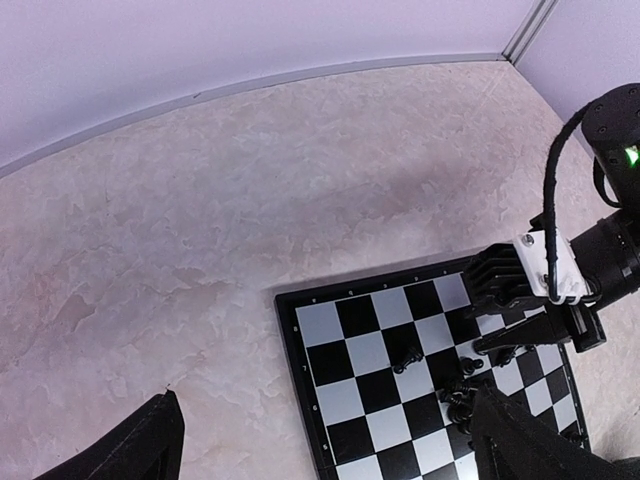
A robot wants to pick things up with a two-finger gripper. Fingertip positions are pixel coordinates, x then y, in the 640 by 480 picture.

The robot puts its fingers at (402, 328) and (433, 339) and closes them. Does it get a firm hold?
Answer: No

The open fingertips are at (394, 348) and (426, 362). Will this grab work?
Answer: Yes

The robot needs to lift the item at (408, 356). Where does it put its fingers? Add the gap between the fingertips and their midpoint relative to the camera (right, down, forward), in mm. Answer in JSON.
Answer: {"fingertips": [[387, 345], [428, 374]], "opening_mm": 43, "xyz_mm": [70, 97, 270]}

